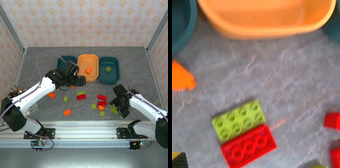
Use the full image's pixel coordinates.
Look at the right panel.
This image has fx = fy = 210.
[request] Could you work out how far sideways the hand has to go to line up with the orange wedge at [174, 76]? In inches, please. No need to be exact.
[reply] Estimate: 4 in left.
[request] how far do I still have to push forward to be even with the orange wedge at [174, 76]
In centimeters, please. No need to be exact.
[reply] Roughly 13 cm.
